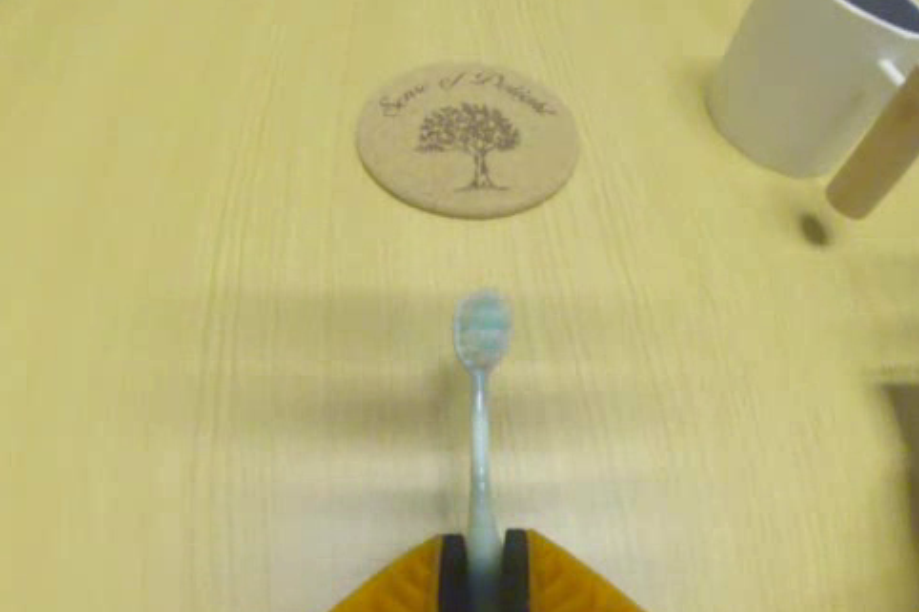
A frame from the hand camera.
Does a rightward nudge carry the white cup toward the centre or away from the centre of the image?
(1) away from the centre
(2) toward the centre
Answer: 1
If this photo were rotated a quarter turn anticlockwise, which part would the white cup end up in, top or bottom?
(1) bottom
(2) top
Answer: 2
